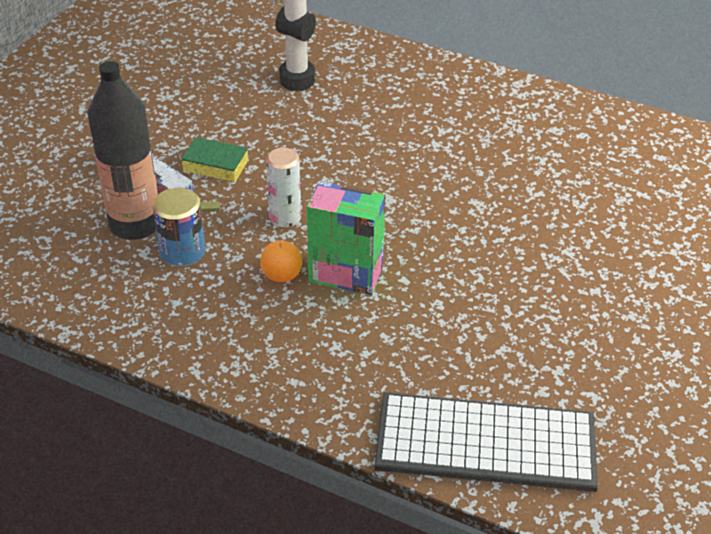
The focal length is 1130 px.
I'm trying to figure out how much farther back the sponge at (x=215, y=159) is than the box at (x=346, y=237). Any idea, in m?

roughly 0.26 metres

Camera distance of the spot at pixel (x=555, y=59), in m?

roughly 3.77 metres

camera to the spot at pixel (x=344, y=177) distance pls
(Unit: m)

roughly 1.99 metres

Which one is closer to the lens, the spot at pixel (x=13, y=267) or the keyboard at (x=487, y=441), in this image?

the keyboard at (x=487, y=441)

